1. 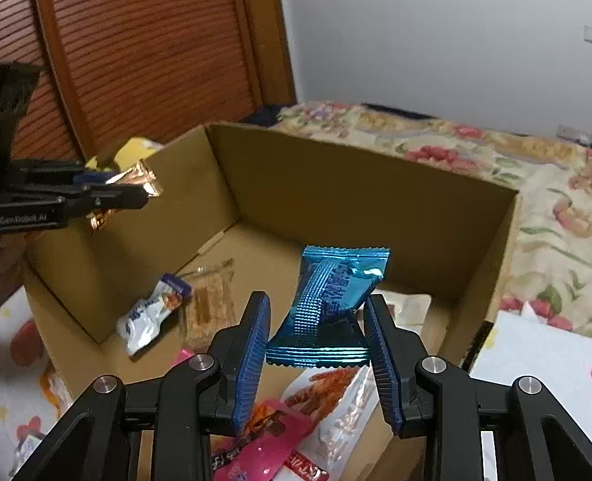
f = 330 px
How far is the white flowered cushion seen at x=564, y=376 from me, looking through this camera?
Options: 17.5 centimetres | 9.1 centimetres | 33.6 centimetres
17.5 centimetres
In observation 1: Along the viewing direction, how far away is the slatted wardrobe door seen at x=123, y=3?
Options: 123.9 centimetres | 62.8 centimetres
62.8 centimetres
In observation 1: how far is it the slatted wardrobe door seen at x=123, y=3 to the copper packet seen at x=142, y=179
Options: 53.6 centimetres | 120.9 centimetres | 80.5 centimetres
80.5 centimetres
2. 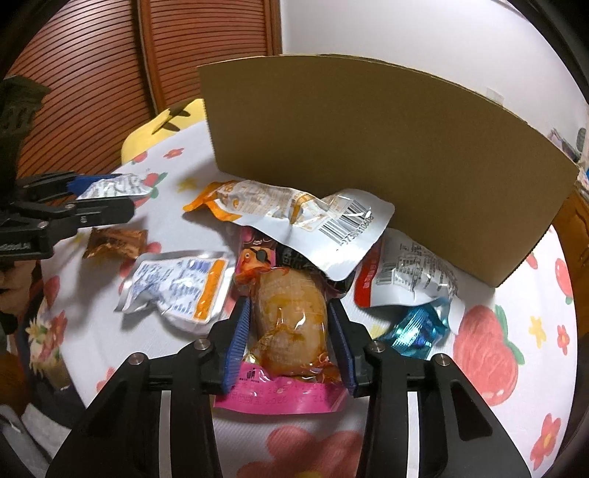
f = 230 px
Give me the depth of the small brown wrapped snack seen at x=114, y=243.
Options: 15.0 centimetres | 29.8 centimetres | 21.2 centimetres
15.0 centimetres
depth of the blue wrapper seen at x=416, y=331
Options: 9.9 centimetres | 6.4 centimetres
9.9 centimetres
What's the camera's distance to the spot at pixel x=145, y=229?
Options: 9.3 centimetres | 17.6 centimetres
17.6 centimetres
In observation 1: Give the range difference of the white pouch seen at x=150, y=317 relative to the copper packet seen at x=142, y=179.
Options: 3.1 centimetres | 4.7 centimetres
4.7 centimetres
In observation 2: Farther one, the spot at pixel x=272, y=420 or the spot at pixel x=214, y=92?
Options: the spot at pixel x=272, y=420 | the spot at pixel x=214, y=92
the spot at pixel x=214, y=92
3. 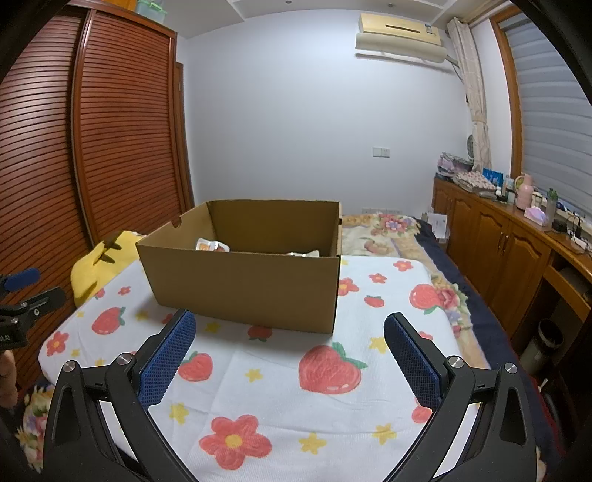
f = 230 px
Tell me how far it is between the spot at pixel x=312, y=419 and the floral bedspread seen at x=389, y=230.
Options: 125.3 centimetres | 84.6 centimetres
125.3 centimetres
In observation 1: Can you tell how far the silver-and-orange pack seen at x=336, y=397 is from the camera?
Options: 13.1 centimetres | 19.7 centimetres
19.7 centimetres
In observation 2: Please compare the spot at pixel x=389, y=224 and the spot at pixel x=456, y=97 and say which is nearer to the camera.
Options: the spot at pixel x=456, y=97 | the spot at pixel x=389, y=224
the spot at pixel x=456, y=97
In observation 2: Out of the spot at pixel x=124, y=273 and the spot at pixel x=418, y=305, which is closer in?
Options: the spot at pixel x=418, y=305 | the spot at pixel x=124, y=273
the spot at pixel x=418, y=305
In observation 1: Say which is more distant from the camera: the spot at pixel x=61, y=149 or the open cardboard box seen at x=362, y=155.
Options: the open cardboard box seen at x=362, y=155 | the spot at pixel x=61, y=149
the spot at pixel x=61, y=149
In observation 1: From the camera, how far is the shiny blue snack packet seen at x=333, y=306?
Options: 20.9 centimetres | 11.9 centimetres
11.9 centimetres
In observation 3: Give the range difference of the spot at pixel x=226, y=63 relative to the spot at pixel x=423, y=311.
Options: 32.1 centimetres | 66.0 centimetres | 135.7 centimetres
135.7 centimetres
